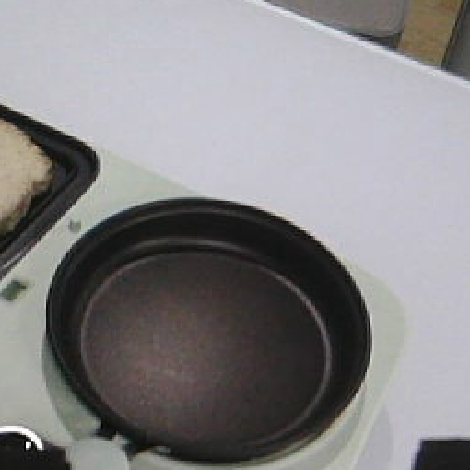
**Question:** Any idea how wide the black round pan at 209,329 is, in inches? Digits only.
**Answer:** 6.3

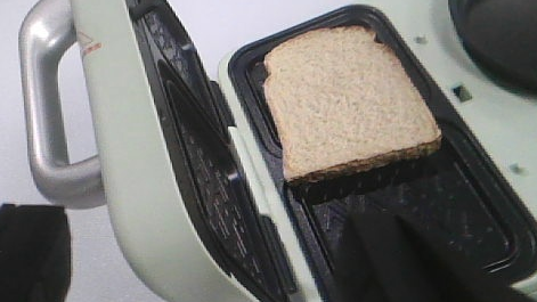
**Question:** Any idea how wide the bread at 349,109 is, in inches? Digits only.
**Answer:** 3.9

